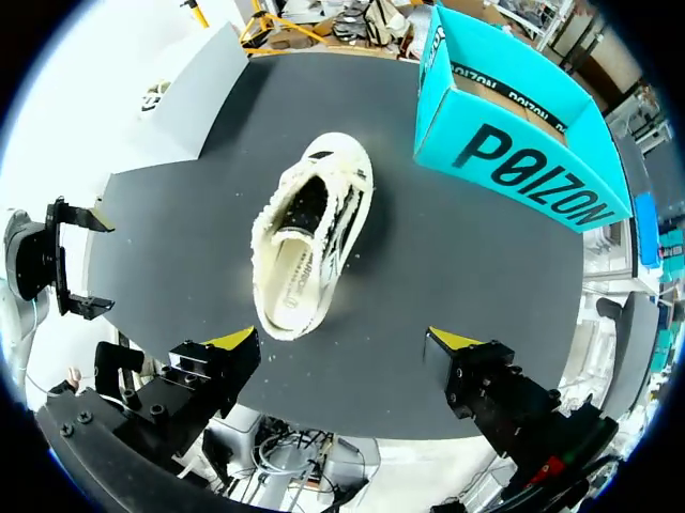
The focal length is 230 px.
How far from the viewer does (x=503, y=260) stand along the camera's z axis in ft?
0.898

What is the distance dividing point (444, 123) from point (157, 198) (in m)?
0.483

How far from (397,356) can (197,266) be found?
0.317m

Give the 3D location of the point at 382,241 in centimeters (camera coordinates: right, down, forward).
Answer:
(5.0, -1.6, 28.7)

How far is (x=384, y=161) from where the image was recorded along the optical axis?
300 millimetres

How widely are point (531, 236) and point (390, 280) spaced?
0.255 m

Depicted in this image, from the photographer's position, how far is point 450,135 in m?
0.209

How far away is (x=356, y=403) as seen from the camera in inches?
10.32

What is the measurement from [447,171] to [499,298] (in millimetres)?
200

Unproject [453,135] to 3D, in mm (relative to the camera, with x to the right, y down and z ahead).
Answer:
(123, -133, 207)

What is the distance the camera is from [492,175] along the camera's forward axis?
249 mm

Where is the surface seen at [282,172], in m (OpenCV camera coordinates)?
(-0.090, -0.118, 0.306)

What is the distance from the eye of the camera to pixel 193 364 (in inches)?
2.38

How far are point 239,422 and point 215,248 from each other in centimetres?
90.5

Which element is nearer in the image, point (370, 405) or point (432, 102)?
point (432, 102)

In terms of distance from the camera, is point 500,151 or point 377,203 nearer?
point 500,151

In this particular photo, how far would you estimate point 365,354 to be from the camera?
270 millimetres

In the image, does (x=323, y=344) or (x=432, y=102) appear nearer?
(x=432, y=102)

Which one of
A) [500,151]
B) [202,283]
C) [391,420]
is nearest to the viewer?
[500,151]

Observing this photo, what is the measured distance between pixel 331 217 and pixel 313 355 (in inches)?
7.24

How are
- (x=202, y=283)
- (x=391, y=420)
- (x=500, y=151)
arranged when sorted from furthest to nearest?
(x=202, y=283) > (x=391, y=420) > (x=500, y=151)

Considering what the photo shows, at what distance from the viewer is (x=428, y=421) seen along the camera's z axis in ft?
0.828

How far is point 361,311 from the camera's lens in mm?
277
